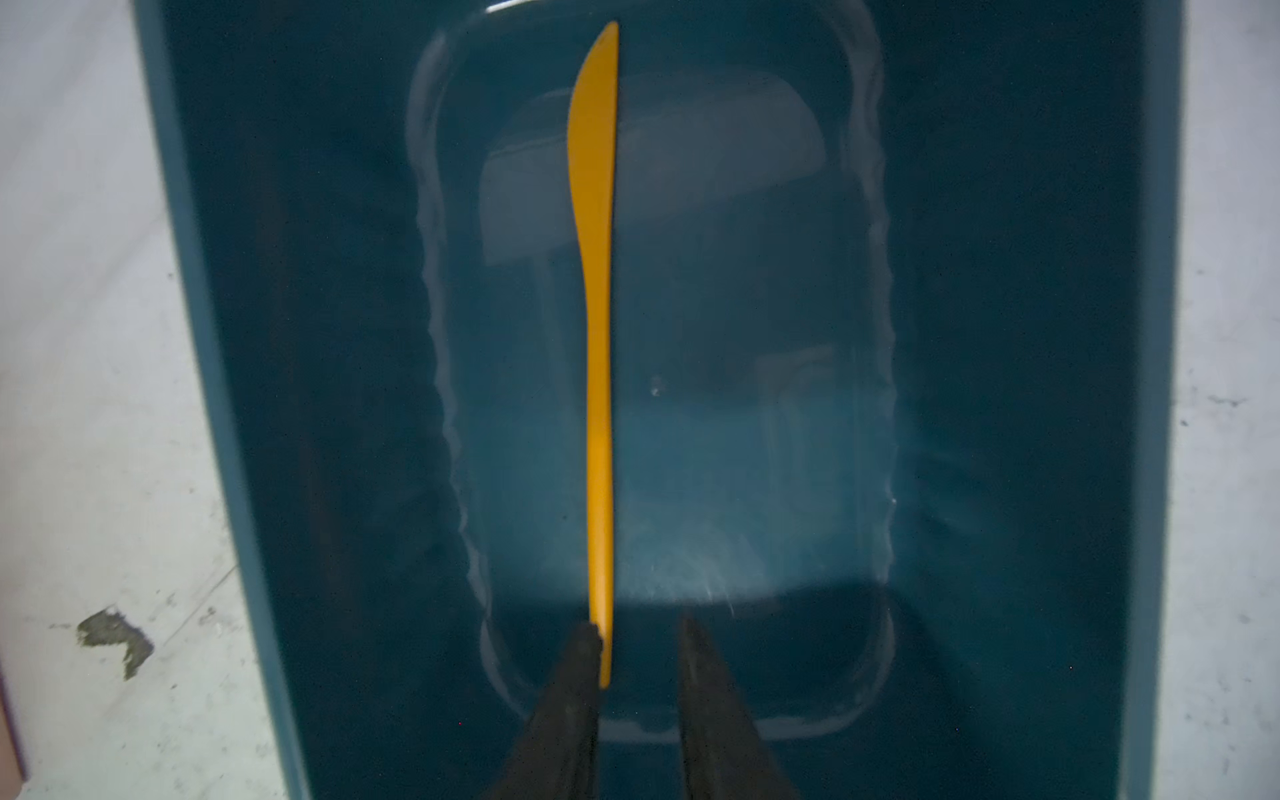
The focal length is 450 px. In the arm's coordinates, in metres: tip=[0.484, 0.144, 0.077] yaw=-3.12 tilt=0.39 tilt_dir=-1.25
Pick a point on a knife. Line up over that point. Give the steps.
Knife: pixel (599, 347)
Going straight down, the gripper lands at: (645, 539)
Offset right in the image ≈ -0.014 m
Offset up in the image ≈ 0.058 m
Image right, in the arm's axes = (cos(yaw), sin(yaw)) = (cos(-3.12), sin(-3.12)) = (-1.000, -0.022)
Image up, in the arm's axes = (-sin(yaw), cos(yaw)) = (0.022, -1.000)
Move = offset right · image right + offset up · image up = -0.014 · (-1.000, -0.022) + 0.058 · (0.022, -1.000) = (0.015, -0.058) m
New position = tip + move = (0.484, 0.144) + (0.015, -0.058) = (0.499, 0.086) m
Length of the move = √(0.015² + (-0.058)²) = 0.060 m
Lined up already (within 0.02 m)? 0.060 ≥ 0.02, so no
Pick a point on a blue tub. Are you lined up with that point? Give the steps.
Blue tub: pixel (312, 415)
Going straight down, the gripper lands at: (645, 539)
Offset right in the image ≈ -0.069 m
Offset up in the image ≈ 0.045 m
Image right, in the arm's axes = (cos(yaw), sin(yaw)) = (cos(-3.12), sin(-3.12)) = (-1.000, -0.022)
Image up, in the arm's axes = (-sin(yaw), cos(yaw)) = (0.022, -1.000)
Move = offset right · image right + offset up · image up = -0.069 · (-1.000, -0.022) + 0.045 · (0.022, -1.000) = (0.070, -0.043) m
New position = tip + move = (0.484, 0.144) + (0.070, -0.043) = (0.554, 0.101) m
Length of the move = √(0.070² + (-0.043)²) = 0.082 m
Lined up (within 0.02 m)? 0.082 ≥ 0.02, so no
